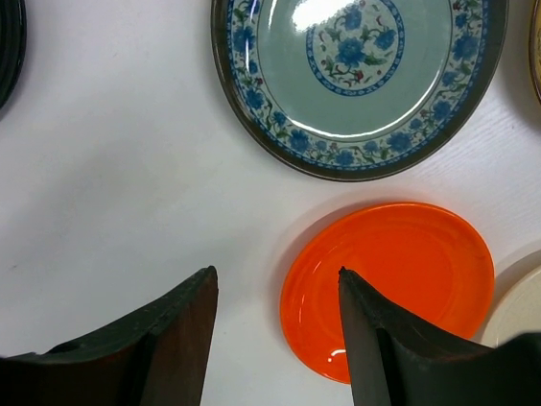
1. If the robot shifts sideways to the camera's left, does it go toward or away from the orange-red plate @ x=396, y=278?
away from
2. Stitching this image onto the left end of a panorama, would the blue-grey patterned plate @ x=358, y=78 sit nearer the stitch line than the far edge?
yes
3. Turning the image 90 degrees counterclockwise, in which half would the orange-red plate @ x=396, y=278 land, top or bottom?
top
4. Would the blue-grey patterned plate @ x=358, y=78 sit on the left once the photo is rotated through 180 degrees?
yes
